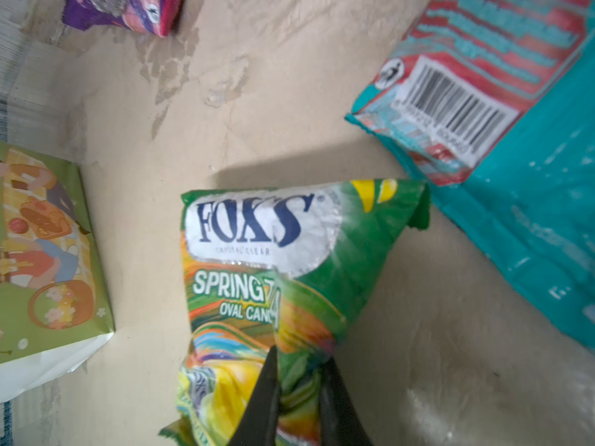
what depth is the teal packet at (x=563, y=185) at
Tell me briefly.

Seen from the camera, the teal packet at (x=563, y=185) lies at a depth of 66mm.

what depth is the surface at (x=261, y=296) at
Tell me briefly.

Seen from the camera, the surface at (x=261, y=296) lies at a depth of 100mm.

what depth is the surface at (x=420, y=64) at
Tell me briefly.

Seen from the camera, the surface at (x=420, y=64) lies at a depth of 85mm.

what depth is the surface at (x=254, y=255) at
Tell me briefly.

Seen from the camera, the surface at (x=254, y=255) lies at a depth of 96mm.

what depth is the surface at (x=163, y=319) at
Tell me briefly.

Seen from the camera, the surface at (x=163, y=319) lies at a depth of 210mm.

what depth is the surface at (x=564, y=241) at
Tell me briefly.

Seen from the camera, the surface at (x=564, y=241) lies at a depth of 71mm.

